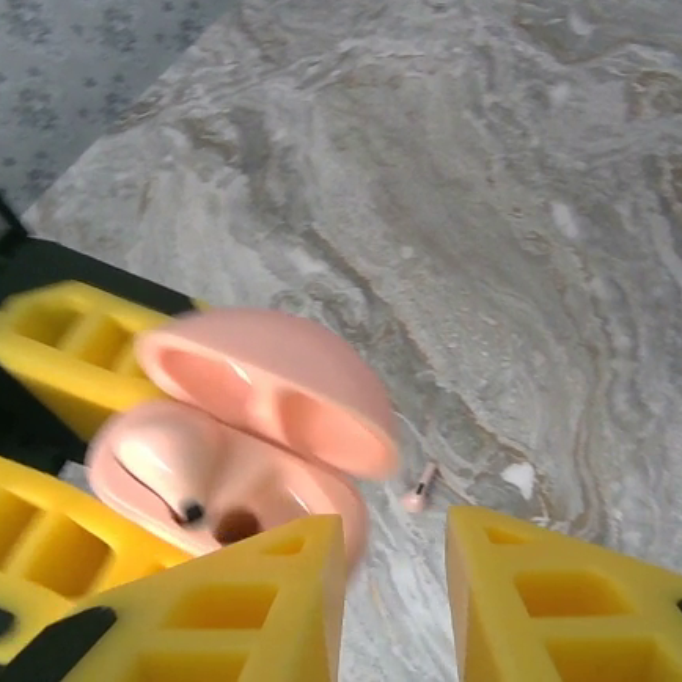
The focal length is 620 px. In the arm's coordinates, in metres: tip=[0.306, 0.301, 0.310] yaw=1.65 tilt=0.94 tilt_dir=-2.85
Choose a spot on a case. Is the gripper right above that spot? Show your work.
Case: pixel (220, 470)
Where the gripper would land: (541, 592)
Error right in the picture ≈ -0.028 m
Error up in the picture ≈ 0.011 m
Picture right, in the arm's axes = (cos(yaw), sin(yaw)) = (cos(1.65), sin(1.65)) = (-0.079, 0.997)
Picture up, in the arm's axes = (-sin(yaw), cos(yaw)) = (-0.997, -0.079)
Move = error right × picture right + error up × picture up = -0.028 × (-0.079, 0.997) + 0.011 × (-0.997, -0.079) = (-0.009, -0.029) m
Target = tip + move = (0.306, 0.301) + (-0.009, -0.029) = (0.297, 0.272) m
Length of the move = √((-0.009)² + (-0.029)²) = 0.030 m
Lined up (within 0.02 m)? 0.030 ≥ 0.02, so no
